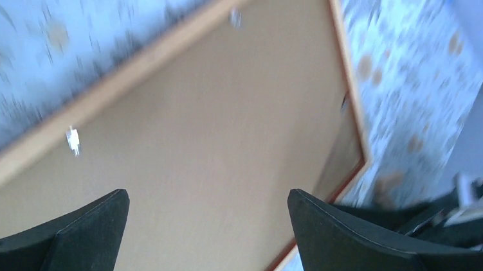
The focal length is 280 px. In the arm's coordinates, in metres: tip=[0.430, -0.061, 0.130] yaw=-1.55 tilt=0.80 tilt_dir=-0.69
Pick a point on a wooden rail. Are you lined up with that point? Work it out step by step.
Wooden rail: pixel (100, 87)
Going straight down, the gripper lands at: (137, 146)
Gap right in the picture: about -0.025 m
Gap up in the picture: about 0.051 m
Picture right, in the arm's axes = (cos(yaw), sin(yaw)) = (cos(-1.55), sin(-1.55)) = (0.021, -1.000)
Picture up, in the arm's axes = (-sin(yaw), cos(yaw)) = (1.000, 0.021)
Move = gap right * picture right + gap up * picture up = -0.025 * (0.021, -1.000) + 0.051 * (1.000, 0.021) = (0.050, 0.026) m
Target = tip + move = (0.430, -0.061) + (0.050, 0.026) = (0.480, -0.035) m
Distance to move = sqrt(0.050^2 + 0.026^2) = 0.056 m
Lined up (within 0.02 m)? 0.056 >= 0.02, so no
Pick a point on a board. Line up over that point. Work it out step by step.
Board: pixel (216, 115)
Going straight down, the gripper lands at: (137, 146)
Gap right in the picture: about 0.082 m
Gap up in the picture: about 0.019 m
Picture right, in the arm's axes = (cos(yaw), sin(yaw)) = (cos(-1.55), sin(-1.55)) = (0.021, -1.000)
Picture up, in the arm's axes = (-sin(yaw), cos(yaw)) = (1.000, 0.021)
Move = gap right * picture right + gap up * picture up = 0.082 * (0.021, -1.000) + 0.019 * (1.000, 0.021) = (0.021, -0.082) m
Target = tip + move = (0.430, -0.061) + (0.021, -0.082) = (0.451, -0.143) m
Distance to move = sqrt(0.021^2 + (-0.082)^2) = 0.085 m
Lined up before moving (within 0.02 m)? 0.085 >= 0.02, so no
